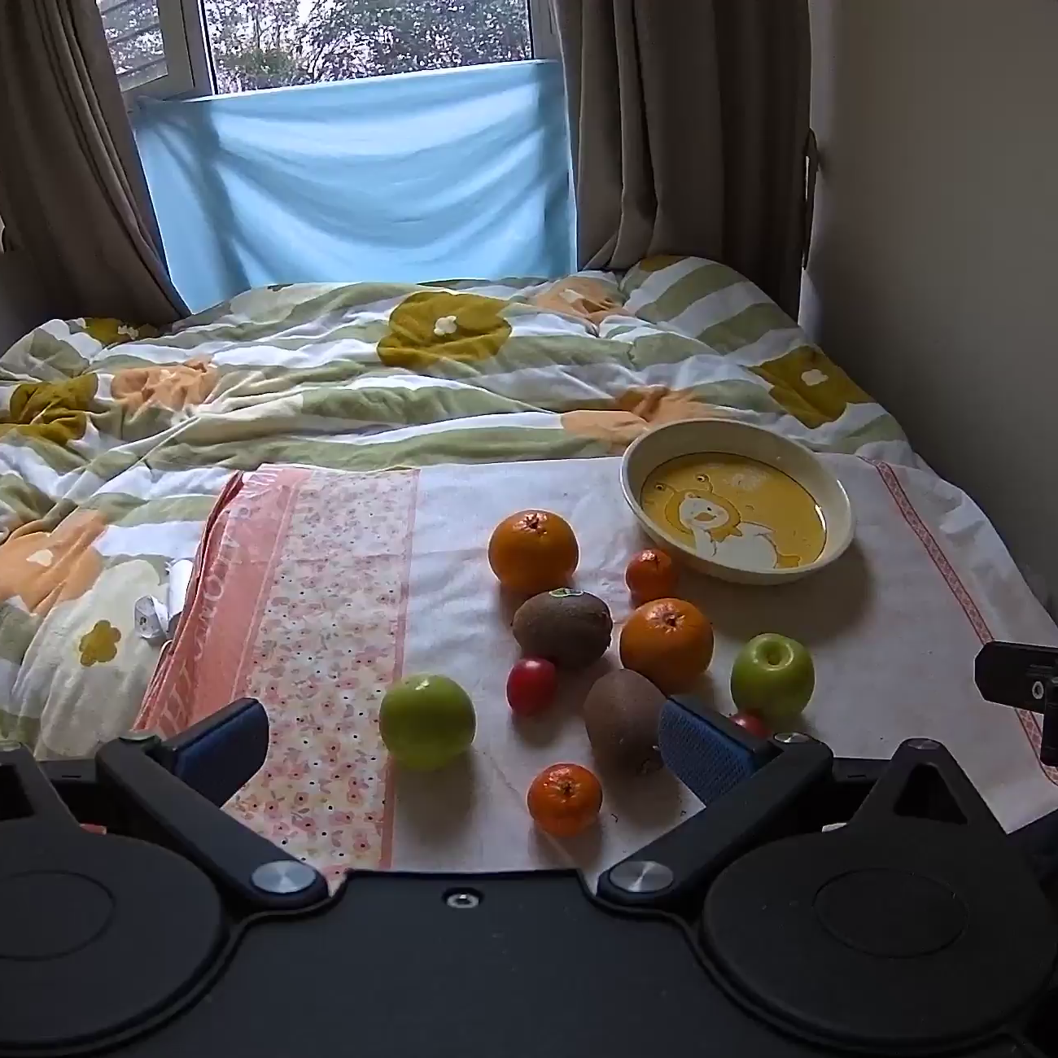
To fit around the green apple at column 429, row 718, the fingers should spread 0.052 meters.
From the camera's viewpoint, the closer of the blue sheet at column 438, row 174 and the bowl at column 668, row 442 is the bowl.
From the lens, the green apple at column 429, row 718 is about 0.320 meters away.
